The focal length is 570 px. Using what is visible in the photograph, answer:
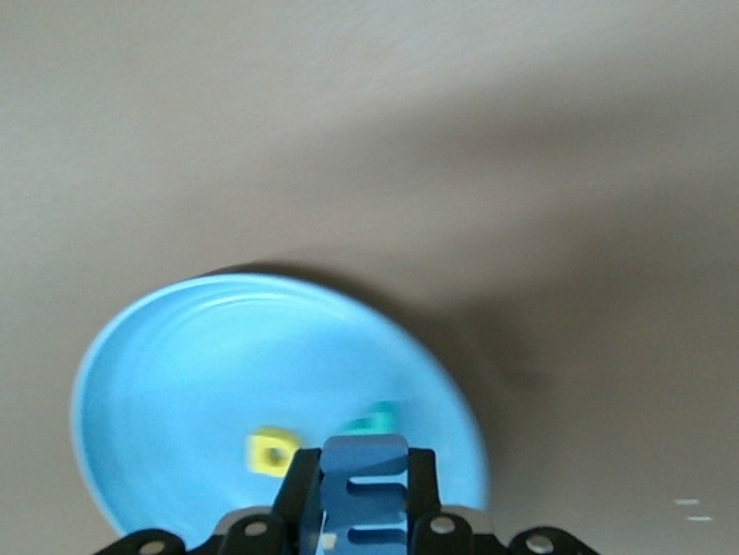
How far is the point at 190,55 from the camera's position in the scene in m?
0.232

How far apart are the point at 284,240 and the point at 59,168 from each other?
0.355 feet

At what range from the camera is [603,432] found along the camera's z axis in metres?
0.253

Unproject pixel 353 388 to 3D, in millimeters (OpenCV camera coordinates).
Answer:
(-7, 50, 260)

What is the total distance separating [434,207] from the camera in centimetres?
23.3

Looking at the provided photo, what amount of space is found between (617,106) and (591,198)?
0.036m

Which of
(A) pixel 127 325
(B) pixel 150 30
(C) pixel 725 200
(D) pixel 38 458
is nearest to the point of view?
(C) pixel 725 200

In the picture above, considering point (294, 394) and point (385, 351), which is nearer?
point (385, 351)

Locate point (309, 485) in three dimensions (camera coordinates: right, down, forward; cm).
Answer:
(-1.5, 5.1, 14.3)

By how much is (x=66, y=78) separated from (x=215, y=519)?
225 millimetres

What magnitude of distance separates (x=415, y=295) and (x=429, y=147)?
0.210ft

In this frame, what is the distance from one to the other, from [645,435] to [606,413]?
0.069 ft

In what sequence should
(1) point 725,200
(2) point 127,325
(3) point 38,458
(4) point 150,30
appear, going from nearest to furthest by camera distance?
(1) point 725,200 < (4) point 150,30 < (2) point 127,325 < (3) point 38,458

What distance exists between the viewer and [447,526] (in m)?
0.117

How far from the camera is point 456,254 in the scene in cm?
23.8

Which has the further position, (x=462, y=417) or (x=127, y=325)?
(x=127, y=325)

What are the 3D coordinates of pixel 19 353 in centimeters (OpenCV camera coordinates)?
(-18.2, 3.9, 30.5)

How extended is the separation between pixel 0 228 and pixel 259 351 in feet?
0.458

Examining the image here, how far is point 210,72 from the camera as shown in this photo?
23.2cm

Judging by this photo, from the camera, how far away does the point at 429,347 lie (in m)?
0.255

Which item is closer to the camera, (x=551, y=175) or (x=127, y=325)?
(x=551, y=175)

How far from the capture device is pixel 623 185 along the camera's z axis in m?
0.215

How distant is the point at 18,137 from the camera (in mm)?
260
